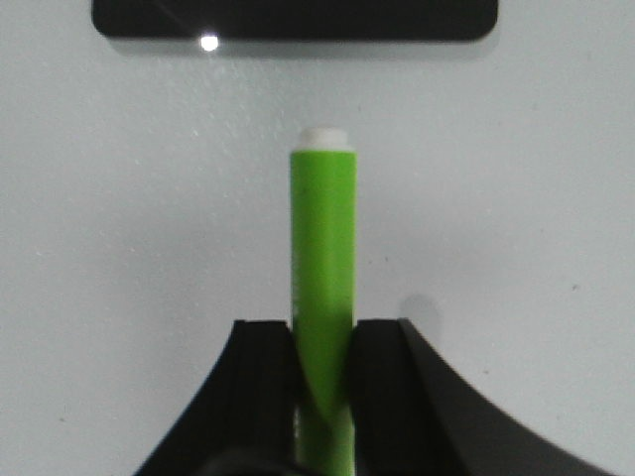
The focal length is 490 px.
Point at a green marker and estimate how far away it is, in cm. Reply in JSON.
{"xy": [322, 161], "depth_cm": 10.0}
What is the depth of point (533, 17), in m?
0.19
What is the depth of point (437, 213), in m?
0.19
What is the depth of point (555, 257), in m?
0.18
